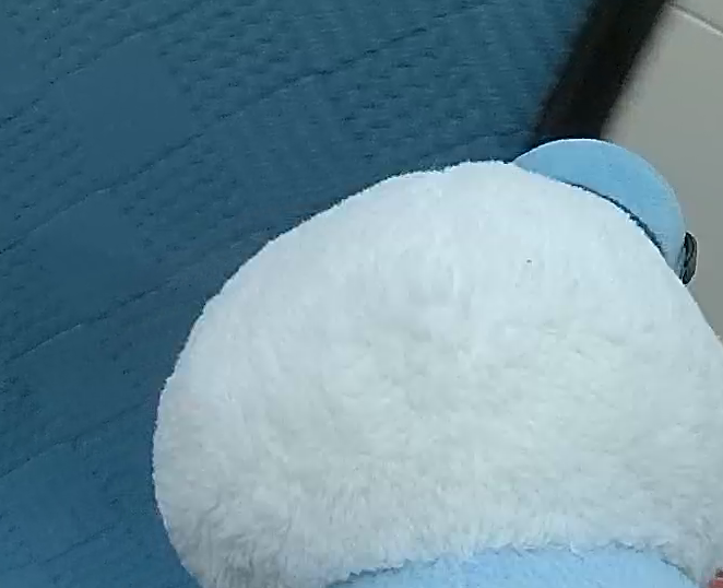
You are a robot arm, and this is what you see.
Determine the distance from the spot at pixel [330, 101] to the spot at pixel [422, 22]. Use centimeters. Roughly is fine. Answer: 6cm
What's the z-distance of the spot at pixel [57, 121] from the camera, in centimeters? Roughly is fine. Answer: 44cm
I'd like the distance from the camera to the spot at pixel [285, 122]. Use centimeters. Roughly is fine. Answer: 43cm
Could you estimate how far the spot at pixel [330, 101] is from the camera, in centimeters? Roughly is fine. Answer: 42cm
What's the distance to the spot at pixel [95, 498] from the camera position, in centimeters? Roughly is fine. Answer: 53cm
Tell me the distance from the viewpoint to the spot at pixel [422, 22]. Use centimeters. Roughly is fine. Answer: 39cm
